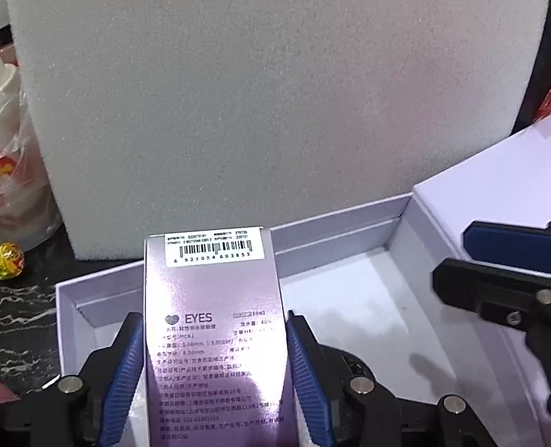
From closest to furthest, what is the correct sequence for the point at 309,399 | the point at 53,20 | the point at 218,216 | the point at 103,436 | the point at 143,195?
the point at 103,436 → the point at 309,399 → the point at 53,20 → the point at 143,195 → the point at 218,216

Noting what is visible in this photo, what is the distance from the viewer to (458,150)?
21.0cm

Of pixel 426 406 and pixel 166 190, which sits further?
pixel 166 190

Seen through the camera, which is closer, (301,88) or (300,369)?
(300,369)

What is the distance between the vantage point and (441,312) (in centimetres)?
19.5

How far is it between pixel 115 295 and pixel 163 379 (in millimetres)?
83

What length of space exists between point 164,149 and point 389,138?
0.440 feet

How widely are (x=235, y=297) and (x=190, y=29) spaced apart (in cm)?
12.0

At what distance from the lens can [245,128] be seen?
17.0cm

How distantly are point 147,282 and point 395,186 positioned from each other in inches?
6.93

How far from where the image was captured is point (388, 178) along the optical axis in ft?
0.698

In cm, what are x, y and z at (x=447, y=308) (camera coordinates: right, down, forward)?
(11.5, 5.3, 19.0)

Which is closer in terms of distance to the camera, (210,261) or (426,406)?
(426,406)

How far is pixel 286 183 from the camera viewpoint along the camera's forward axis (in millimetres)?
200

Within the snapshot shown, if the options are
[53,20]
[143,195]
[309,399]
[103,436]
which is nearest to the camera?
[103,436]

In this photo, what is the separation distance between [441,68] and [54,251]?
0.295 m

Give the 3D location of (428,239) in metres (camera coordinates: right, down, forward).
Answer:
(0.101, 0.010, 0.199)

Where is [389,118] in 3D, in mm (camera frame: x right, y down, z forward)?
(70, -62, 182)

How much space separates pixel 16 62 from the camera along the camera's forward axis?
0.690 feet

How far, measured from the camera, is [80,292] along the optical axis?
14.4 cm

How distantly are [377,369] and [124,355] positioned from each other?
15.7cm

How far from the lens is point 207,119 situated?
162 mm

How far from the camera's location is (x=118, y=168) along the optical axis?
16.9 cm
